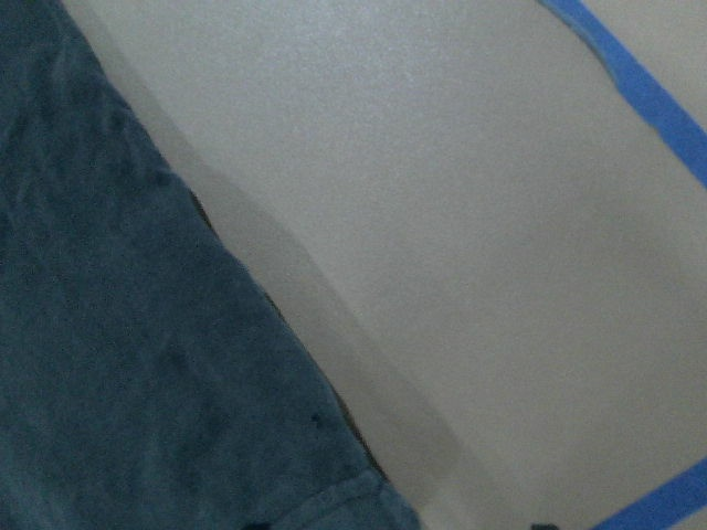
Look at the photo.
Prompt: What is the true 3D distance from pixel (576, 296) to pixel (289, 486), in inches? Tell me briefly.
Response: Between pixel (576, 296) and pixel (289, 486), the distance is 4.1 inches.

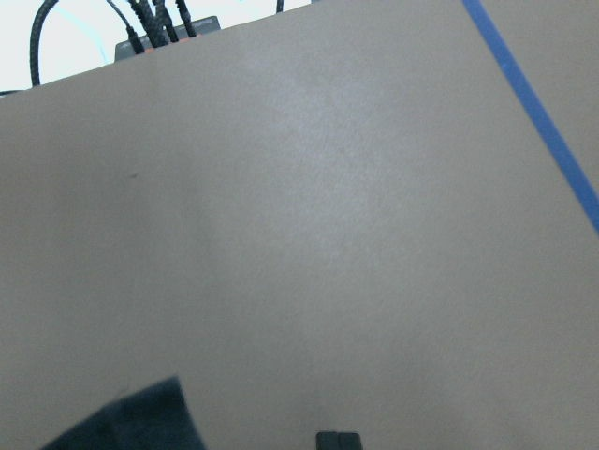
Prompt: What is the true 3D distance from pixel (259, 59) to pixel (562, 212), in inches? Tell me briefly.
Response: Between pixel (259, 59) and pixel (562, 212), the distance is 7.3 inches.

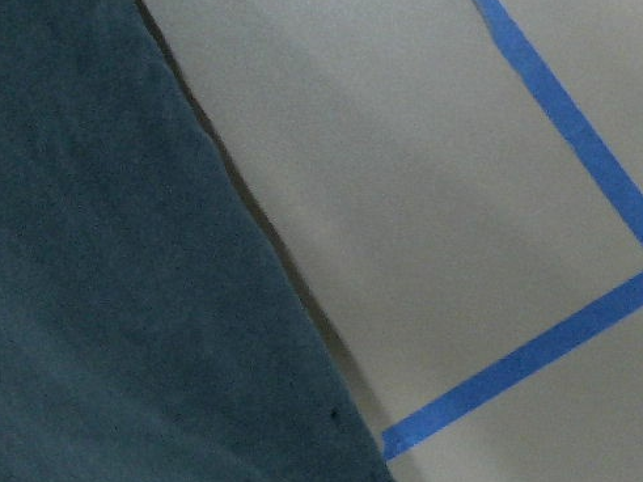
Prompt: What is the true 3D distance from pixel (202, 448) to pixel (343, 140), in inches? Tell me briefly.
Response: Between pixel (202, 448) and pixel (343, 140), the distance is 4.8 inches.

